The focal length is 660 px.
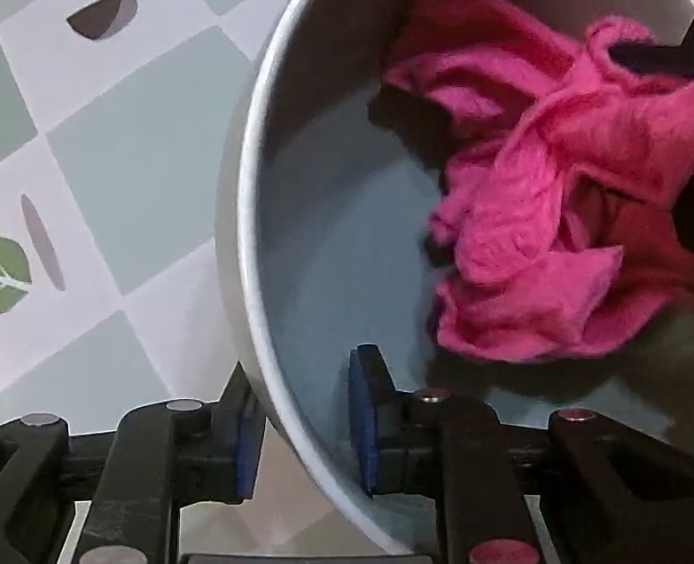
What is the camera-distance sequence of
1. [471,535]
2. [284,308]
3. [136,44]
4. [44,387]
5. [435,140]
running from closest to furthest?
[471,535], [284,308], [435,140], [44,387], [136,44]

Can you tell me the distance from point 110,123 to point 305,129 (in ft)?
0.523

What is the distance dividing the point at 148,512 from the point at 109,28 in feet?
0.962

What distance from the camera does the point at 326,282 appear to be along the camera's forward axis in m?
0.162

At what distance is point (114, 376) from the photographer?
227mm

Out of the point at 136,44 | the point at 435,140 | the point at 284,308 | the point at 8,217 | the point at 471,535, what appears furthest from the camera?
the point at 136,44

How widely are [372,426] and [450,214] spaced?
0.077m

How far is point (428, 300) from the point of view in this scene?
0.599ft

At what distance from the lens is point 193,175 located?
257mm

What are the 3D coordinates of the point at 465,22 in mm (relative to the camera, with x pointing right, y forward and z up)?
(32, 162, 67)

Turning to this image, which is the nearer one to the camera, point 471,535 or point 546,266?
point 471,535

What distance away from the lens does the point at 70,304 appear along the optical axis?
24.2 centimetres

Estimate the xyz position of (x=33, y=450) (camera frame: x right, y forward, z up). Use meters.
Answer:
(-0.043, 0.084, -0.025)

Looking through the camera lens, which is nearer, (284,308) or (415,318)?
(284,308)

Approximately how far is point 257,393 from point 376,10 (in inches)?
3.77

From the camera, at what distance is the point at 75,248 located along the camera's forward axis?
0.825 feet

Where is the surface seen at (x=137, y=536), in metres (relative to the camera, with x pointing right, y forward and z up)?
(-0.023, 0.068, -0.029)

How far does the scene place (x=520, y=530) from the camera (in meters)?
0.070

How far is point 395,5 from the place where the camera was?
154 millimetres

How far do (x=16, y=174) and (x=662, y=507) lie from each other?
0.939 ft

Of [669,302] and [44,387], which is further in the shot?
[44,387]

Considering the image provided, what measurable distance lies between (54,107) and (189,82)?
7.0 cm

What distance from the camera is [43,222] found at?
25.9 centimetres
